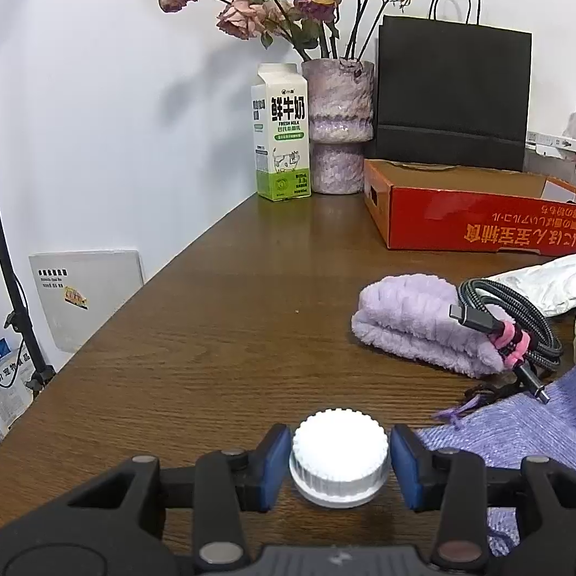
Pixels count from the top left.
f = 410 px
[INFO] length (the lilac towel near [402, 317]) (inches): 3.3
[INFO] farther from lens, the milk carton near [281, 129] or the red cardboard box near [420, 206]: milk carton
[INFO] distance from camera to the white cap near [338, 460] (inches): 5.5
